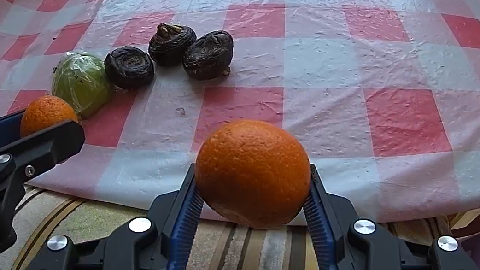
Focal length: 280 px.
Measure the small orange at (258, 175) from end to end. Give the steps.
Physical span ≈ 4.1 cm
Edges: (200, 148), (305, 198)
Span in the image = √((305 - 200)² + (198 - 148)²) = 116 px
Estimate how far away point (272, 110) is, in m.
0.189
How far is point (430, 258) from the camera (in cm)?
6.1
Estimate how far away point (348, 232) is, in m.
0.076
